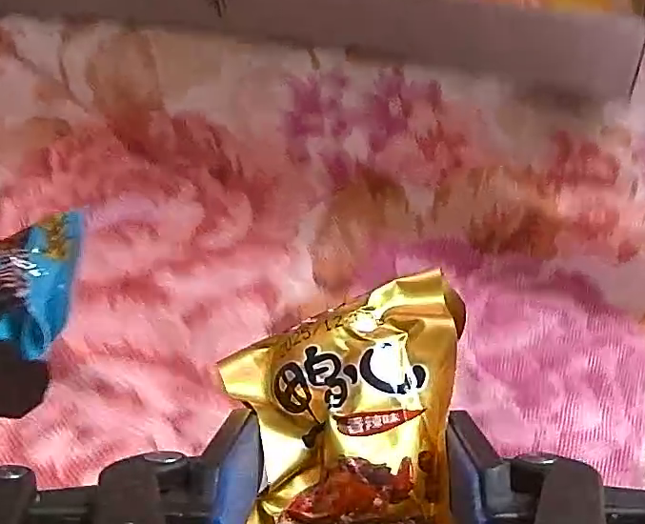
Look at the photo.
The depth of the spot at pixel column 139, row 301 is 25.3 cm.
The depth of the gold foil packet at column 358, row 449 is 14.1 cm.
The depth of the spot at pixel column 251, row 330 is 24.9 cm.
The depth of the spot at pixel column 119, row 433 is 21.4 cm.
